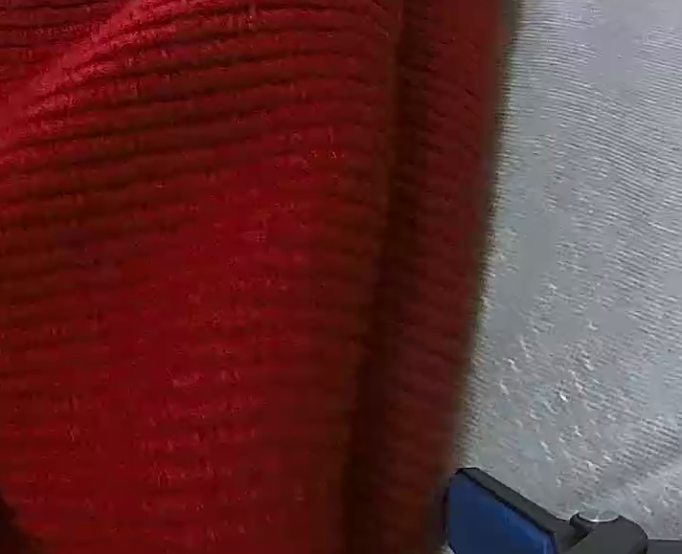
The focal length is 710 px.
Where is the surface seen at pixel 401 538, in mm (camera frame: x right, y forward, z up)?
(14, 143, -54)

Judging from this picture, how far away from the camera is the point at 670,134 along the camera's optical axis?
0.564 ft

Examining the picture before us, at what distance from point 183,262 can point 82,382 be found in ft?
0.10

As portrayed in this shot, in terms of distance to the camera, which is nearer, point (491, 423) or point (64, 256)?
point (64, 256)

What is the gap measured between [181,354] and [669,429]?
0.355 feet

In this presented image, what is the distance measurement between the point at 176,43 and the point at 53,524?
9.8 cm

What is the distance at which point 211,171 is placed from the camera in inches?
5.34

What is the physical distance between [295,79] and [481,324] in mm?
75

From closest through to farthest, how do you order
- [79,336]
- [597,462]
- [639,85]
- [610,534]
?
[610,534], [79,336], [597,462], [639,85]

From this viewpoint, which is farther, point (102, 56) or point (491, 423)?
point (491, 423)

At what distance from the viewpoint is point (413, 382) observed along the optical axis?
15.1 cm

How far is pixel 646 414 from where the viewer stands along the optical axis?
0.15 metres

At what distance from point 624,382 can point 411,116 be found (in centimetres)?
7.8

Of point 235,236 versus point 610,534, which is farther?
point 235,236

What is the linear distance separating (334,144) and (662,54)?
0.11 metres

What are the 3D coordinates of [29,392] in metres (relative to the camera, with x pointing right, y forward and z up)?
(-0.059, 0.126, -0.022)

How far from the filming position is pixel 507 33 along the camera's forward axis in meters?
0.20

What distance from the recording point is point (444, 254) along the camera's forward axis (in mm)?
159

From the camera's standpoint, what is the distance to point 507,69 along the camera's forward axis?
0.641 ft

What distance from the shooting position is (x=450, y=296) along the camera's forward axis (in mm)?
159

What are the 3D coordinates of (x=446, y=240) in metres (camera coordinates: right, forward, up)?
(0.024, 0.159, 0.008)

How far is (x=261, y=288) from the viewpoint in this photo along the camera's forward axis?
0.435ft

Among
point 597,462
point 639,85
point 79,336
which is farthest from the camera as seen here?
point 639,85
